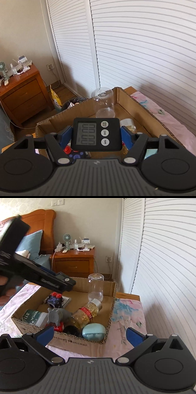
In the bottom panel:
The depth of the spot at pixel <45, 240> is 1.139 metres.
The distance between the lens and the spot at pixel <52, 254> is 1.137 metres.
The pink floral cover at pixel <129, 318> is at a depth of 0.346 metres.
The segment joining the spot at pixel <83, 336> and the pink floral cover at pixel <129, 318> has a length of 0.161 metres.
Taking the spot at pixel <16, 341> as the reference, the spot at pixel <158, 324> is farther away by 0.362 metres.
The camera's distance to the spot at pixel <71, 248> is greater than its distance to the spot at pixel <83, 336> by 1.021 metres.
